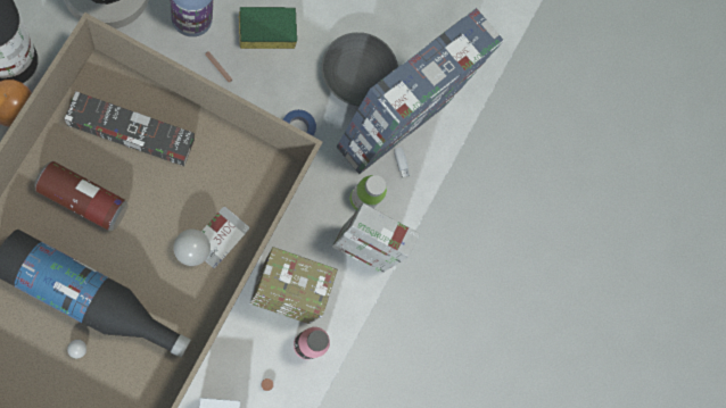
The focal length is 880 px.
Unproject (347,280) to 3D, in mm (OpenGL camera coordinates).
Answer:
(-25, -121, -1391)

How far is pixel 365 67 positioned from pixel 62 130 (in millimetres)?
502

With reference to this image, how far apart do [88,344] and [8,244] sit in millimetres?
191

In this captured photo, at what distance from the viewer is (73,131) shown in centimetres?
135.4

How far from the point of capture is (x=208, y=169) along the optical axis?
4.537 feet

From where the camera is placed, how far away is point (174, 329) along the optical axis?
52.01 inches

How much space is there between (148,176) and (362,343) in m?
0.803

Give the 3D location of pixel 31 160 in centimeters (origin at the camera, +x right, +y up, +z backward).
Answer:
(-51.3, 6.7, -133.2)

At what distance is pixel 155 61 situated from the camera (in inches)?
51.56

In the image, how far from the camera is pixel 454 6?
152.8 centimetres

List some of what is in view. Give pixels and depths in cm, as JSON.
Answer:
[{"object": "box", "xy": [130, 128], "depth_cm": 133.4}, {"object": "sponge", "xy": [267, 27], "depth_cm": 141.8}, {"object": "bottle", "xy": [79, 291], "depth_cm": 123.3}]

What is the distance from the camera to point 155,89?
1.394 meters

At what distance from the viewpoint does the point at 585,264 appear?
7.021 ft

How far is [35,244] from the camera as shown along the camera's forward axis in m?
1.247
